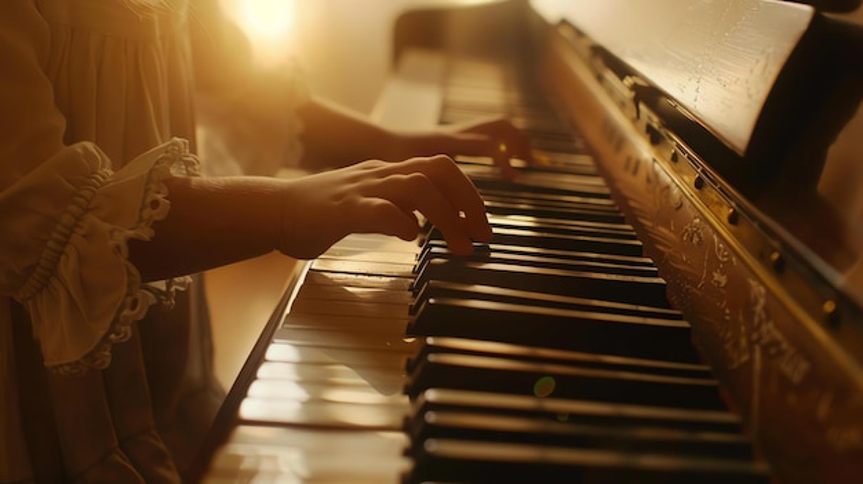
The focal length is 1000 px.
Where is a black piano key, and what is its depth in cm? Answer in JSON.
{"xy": [574, 433], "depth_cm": 27.1}
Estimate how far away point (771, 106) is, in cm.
31.2
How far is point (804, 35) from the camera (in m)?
0.303
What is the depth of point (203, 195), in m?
0.341
